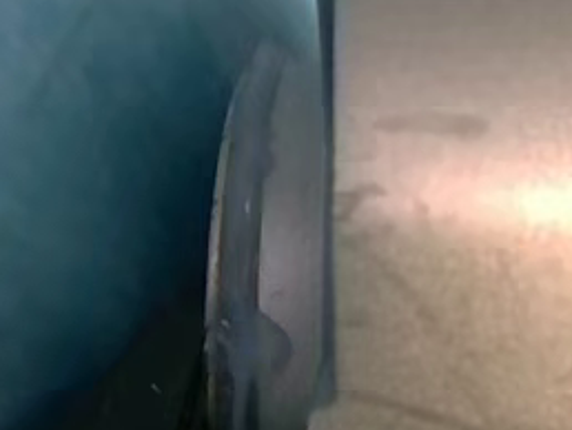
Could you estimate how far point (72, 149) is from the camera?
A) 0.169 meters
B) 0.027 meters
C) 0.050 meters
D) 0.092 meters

D

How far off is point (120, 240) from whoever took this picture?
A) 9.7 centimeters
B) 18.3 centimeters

A

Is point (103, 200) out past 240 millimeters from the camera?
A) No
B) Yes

A

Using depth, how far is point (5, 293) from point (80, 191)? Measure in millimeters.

14 millimeters

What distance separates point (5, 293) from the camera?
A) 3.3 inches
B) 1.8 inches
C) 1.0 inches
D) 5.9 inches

A

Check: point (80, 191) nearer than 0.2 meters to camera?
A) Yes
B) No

A

